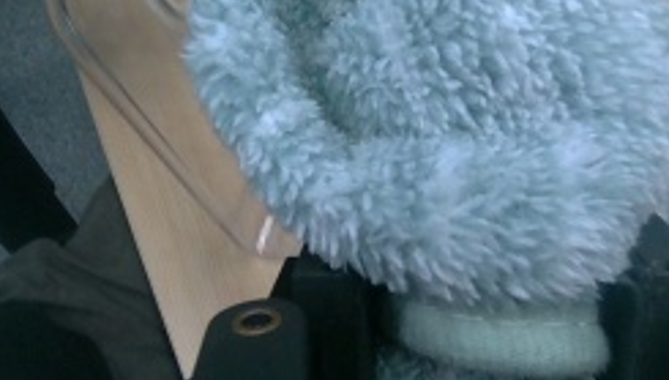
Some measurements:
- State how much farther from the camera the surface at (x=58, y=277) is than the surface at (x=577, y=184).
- 31.0 cm
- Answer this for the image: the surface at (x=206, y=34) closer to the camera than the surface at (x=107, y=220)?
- yep
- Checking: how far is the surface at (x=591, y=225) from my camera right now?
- 7.4 cm
